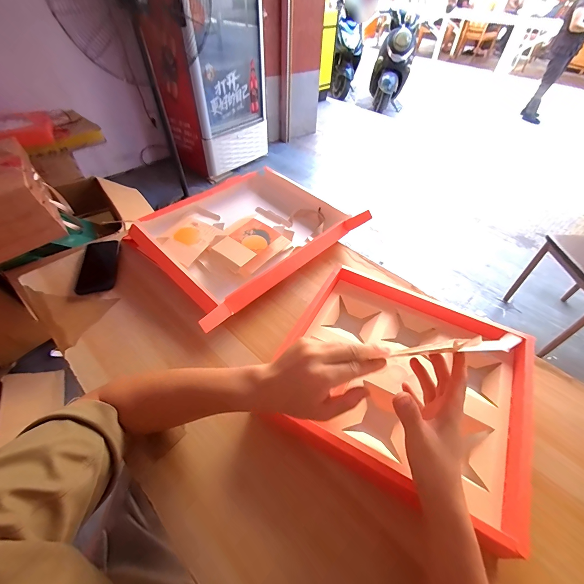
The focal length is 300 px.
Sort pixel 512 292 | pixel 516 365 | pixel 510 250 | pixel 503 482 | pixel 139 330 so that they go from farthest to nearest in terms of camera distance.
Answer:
pixel 510 250 > pixel 512 292 > pixel 139 330 > pixel 516 365 > pixel 503 482

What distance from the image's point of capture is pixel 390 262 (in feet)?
6.218

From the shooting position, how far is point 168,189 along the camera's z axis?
2217mm

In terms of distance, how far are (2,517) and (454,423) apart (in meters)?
0.418

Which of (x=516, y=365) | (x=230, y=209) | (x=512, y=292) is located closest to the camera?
(x=516, y=365)

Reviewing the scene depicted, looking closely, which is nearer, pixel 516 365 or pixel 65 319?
pixel 516 365

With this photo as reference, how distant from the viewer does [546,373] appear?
545 mm

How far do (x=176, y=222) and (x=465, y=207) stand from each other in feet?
8.343

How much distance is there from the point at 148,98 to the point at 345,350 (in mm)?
2554

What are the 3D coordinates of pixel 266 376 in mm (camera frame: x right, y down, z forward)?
(-32, 107, 377)

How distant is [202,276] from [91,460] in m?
0.402

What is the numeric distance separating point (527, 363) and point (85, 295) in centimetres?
83.8

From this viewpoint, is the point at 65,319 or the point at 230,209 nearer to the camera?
the point at 65,319

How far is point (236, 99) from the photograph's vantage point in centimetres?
231.0

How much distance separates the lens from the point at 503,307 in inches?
66.40

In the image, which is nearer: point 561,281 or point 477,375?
point 477,375

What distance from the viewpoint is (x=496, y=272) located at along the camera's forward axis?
1861 millimetres

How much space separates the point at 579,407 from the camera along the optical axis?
1.617 feet

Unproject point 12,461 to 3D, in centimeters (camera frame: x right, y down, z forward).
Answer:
(-26.3, 15.9, 28.0)

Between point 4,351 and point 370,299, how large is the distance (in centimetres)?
165.1

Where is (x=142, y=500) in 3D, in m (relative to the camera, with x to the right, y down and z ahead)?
(-0.256, 0.357, 0.509)

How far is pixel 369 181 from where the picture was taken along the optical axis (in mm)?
2711

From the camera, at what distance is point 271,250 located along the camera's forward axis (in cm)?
69.5
